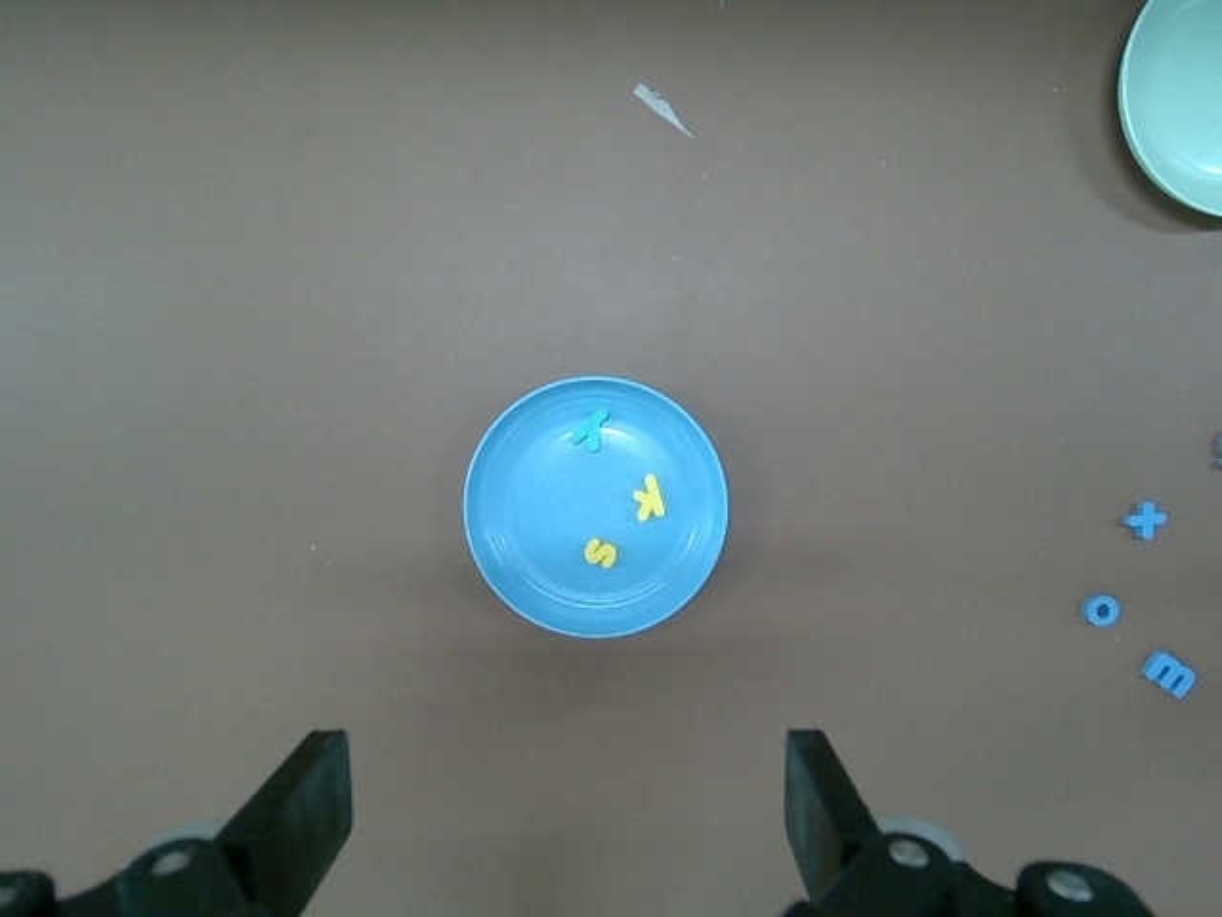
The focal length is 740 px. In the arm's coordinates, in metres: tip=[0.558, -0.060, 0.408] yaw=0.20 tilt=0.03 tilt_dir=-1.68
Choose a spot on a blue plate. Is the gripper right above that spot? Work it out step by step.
Blue plate: at (596, 501)
Going straight down, the gripper lands at: (609, 483)
Error right in the image ≈ -0.010 m
Error up in the image ≈ -0.013 m
Image right, in the arm's axes = (cos(yaw), sin(yaw)) = (cos(0.20), sin(0.20)) = (0.980, 0.199)
Image up, in the arm's axes = (-sin(yaw), cos(yaw)) = (-0.199, 0.980)
Move = error right * image right + error up * image up = -0.010 * (0.980, 0.199) + (-0.013) * (-0.199, 0.980) = (-0.007, -0.015) m
Goal = tip + move = (0.558, -0.060) + (-0.007, -0.015) = (0.551, -0.075) m
Length of the move = sqrt((-0.007)^2 + (-0.015)^2) = 0.017 m
Lined up (within 0.02 m)? 0.017 < 0.02, so yes
